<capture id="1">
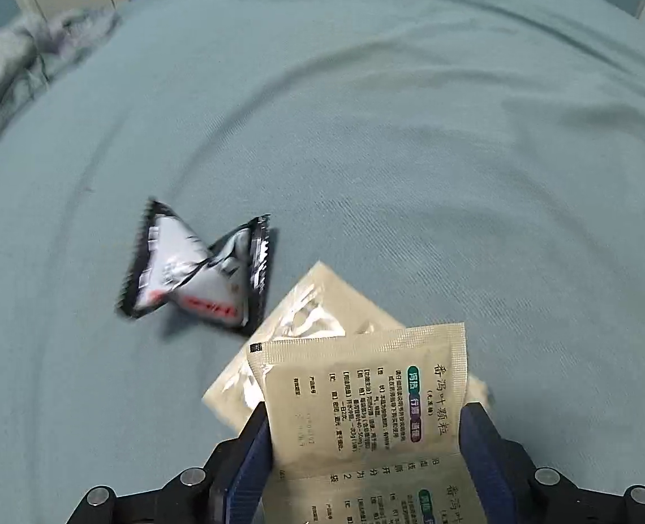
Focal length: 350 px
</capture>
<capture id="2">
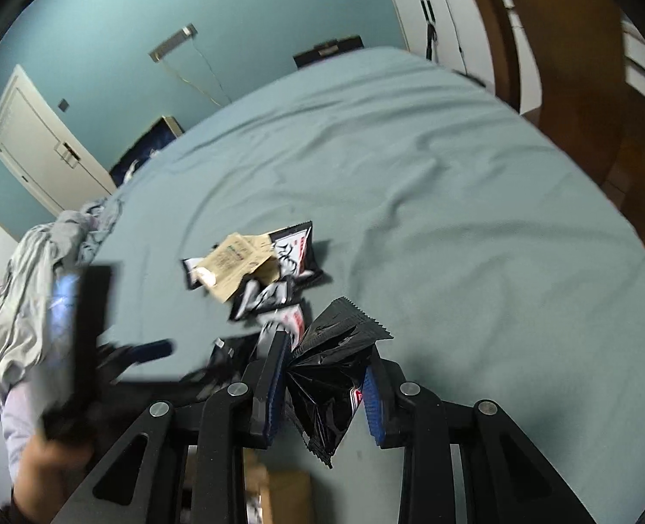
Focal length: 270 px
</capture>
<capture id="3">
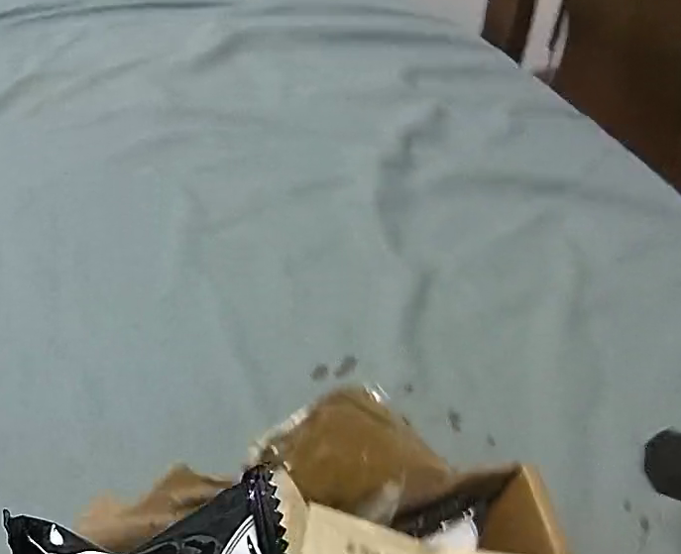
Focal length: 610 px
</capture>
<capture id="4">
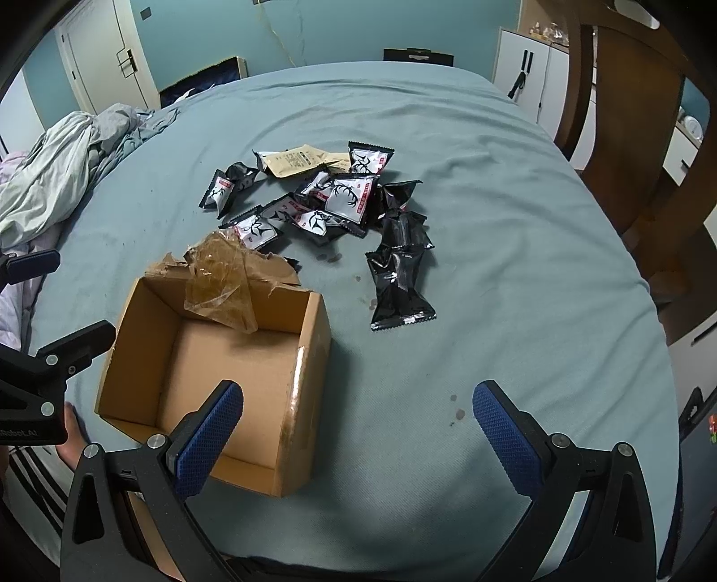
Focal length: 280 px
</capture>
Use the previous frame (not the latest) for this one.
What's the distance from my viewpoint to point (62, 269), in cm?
32.6
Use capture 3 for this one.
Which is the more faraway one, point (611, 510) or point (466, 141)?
point (466, 141)
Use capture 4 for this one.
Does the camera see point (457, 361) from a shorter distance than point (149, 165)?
yes
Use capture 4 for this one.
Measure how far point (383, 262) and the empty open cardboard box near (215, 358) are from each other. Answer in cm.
17.0
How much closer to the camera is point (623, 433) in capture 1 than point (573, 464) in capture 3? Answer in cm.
20.9
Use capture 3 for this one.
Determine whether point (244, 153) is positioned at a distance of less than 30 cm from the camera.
no
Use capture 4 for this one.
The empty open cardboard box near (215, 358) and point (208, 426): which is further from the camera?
empty open cardboard box near (215, 358)
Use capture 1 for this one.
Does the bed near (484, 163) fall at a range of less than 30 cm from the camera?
yes
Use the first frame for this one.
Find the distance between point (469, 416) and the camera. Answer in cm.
9.0
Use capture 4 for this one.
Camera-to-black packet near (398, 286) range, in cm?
23.0
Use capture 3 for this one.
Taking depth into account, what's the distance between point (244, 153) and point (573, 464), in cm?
29.2
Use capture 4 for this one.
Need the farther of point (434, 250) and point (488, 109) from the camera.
point (488, 109)
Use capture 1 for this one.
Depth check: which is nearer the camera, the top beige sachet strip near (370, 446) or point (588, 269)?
top beige sachet strip near (370, 446)
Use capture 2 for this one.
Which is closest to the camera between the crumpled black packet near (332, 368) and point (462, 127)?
crumpled black packet near (332, 368)
